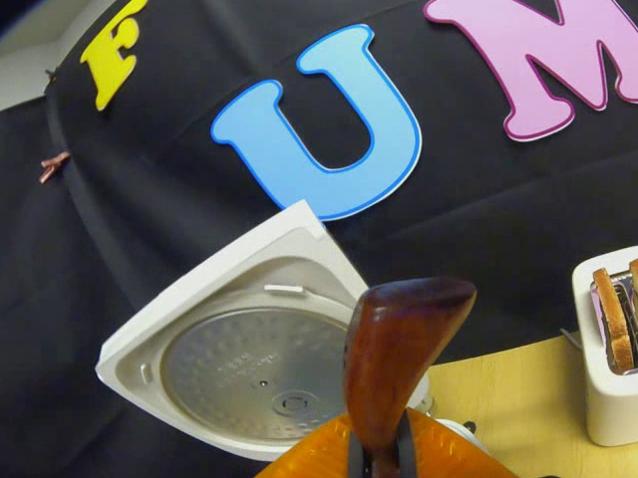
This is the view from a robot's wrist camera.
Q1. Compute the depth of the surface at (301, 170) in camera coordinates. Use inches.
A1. 19.7

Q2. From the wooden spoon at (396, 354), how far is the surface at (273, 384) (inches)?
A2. 7.2

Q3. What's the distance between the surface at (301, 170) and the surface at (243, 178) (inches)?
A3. 3.9

